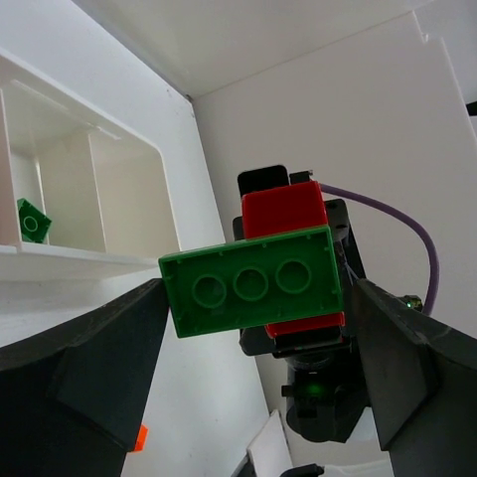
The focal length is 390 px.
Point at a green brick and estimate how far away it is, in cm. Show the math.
Pixel: (245, 283)
Edges: (168, 297), (336, 268)
Apparent size = sqrt((336 - 168)^2 + (297 - 268)^2) = 170 px
True size: about 6.1 cm
Depth = focal length * true size / apparent size = 390 * 6.1 / 170 = 14.0 cm
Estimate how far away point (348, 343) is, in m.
0.308
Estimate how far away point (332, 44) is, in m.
0.827
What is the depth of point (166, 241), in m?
0.417
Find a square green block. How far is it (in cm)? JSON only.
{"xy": [34, 223], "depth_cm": 32.1}
